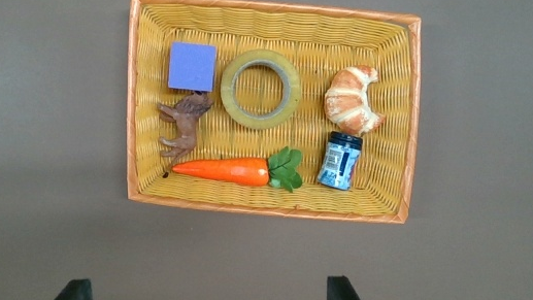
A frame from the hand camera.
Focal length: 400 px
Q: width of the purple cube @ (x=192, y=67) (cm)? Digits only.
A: 5.9
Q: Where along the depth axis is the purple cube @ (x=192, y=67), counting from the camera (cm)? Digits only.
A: 53.2
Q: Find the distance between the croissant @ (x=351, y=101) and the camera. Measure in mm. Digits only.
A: 555
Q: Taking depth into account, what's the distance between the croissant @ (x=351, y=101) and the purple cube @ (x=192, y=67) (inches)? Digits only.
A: 8.8
